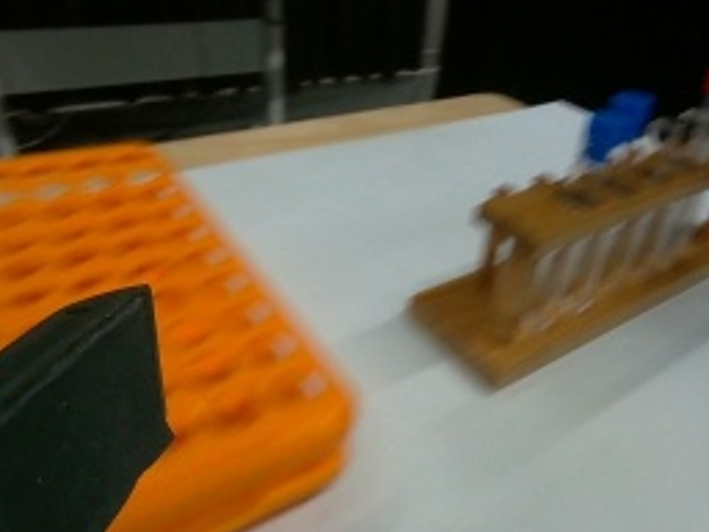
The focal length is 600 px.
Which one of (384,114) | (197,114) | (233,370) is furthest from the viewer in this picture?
(197,114)

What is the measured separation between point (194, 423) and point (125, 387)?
0.403 ft

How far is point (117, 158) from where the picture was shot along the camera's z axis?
1.142ft

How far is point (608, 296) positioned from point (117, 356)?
30.4cm

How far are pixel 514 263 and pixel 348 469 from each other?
0.113m

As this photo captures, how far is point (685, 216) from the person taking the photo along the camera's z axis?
32.9cm

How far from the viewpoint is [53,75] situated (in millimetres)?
1606

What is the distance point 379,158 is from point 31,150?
1651 millimetres

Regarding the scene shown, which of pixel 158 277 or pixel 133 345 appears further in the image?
pixel 158 277

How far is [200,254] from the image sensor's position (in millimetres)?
277

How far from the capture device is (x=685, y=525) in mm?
226

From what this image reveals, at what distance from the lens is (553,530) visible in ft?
0.725

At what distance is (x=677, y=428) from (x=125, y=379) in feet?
0.882

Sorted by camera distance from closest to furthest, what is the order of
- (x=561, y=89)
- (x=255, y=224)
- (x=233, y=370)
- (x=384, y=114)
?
(x=233, y=370) < (x=255, y=224) < (x=384, y=114) < (x=561, y=89)

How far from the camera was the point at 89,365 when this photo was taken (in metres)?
0.072

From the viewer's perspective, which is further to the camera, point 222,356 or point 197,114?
point 197,114

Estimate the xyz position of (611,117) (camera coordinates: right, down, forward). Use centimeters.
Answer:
(11.1, -6.4, 25.2)

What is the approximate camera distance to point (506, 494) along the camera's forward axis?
0.234 m

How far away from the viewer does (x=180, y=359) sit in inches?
8.65

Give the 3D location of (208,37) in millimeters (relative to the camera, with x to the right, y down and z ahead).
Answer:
(-413, -652, 1764)

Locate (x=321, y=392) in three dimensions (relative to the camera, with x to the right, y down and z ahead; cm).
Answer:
(-1.1, 4.4, 20.9)

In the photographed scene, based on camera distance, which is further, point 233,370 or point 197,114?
point 197,114

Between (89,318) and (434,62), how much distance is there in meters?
2.861
